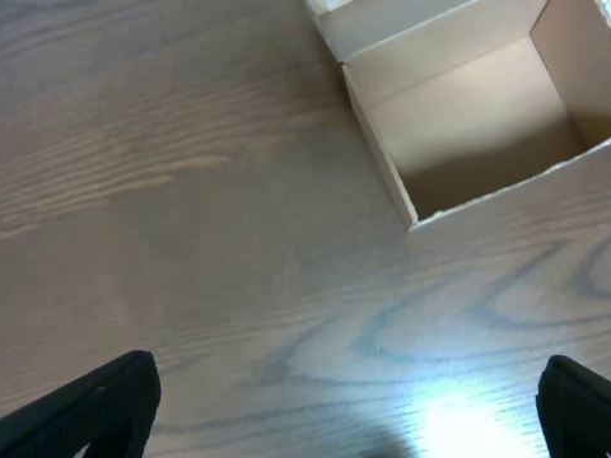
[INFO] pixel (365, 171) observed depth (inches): 15.9
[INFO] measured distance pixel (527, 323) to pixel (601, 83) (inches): 8.4
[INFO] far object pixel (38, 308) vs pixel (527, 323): pixel (38, 308)
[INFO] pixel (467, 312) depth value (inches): 14.7
